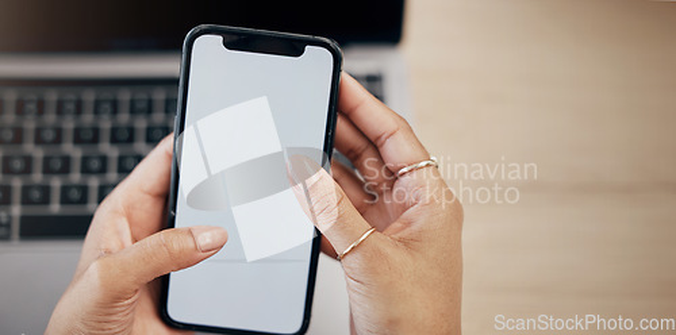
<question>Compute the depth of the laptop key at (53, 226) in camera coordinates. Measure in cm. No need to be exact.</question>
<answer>31cm</answer>
